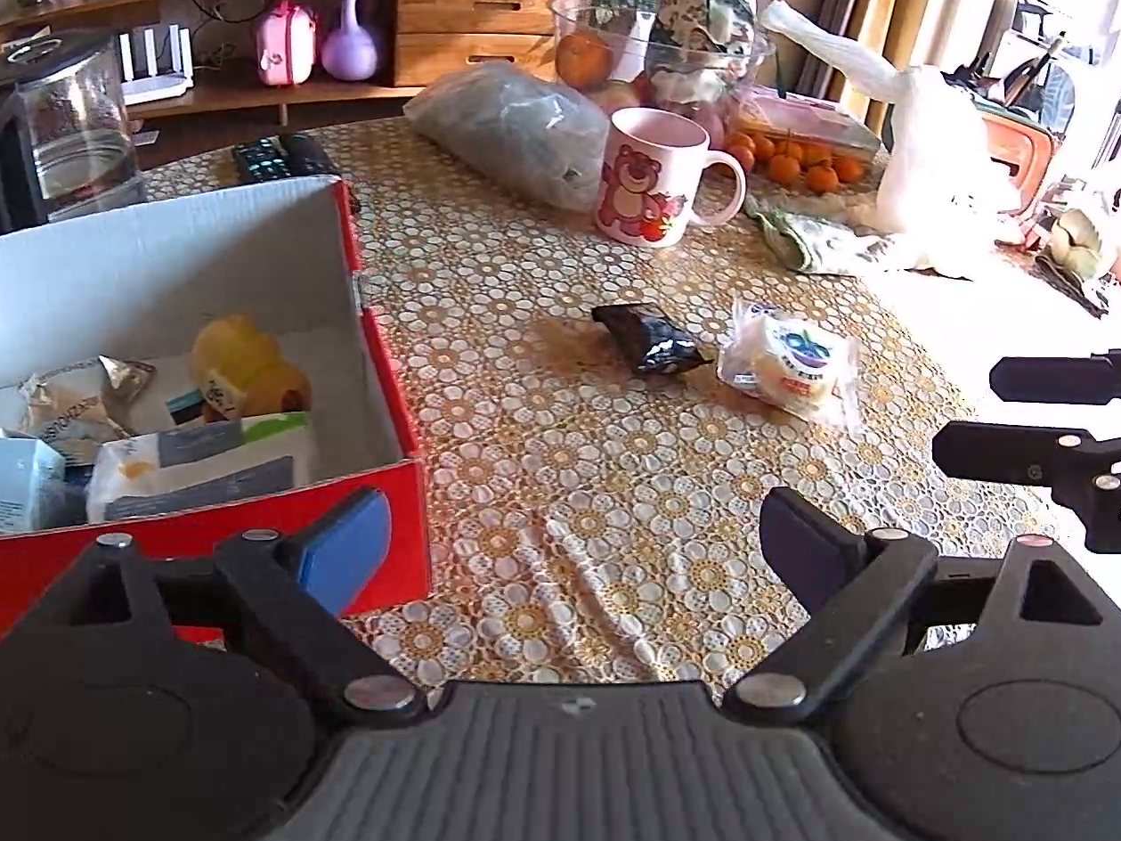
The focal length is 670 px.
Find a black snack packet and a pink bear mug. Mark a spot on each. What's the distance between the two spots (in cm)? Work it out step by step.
Black snack packet: pixel (651, 345), depth ≈ 41.1 cm
Pink bear mug: pixel (655, 180), depth ≈ 50.8 cm
Difference across the image ≈ 12.8 cm
Depth difference = 50.8 - 41.1 = 9.7 cm
Straight-line distance = sqrt(difference across the image^2 + depth difference^2) = sqrt(12.8^2 + 9.7^2) = 16.1 cm
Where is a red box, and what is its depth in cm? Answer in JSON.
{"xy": [163, 526], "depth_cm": 18.4}
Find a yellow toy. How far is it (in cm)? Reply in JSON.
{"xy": [246, 363], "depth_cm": 30.9}
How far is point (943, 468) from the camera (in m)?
0.190
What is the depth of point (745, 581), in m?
0.320
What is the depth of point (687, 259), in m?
0.547
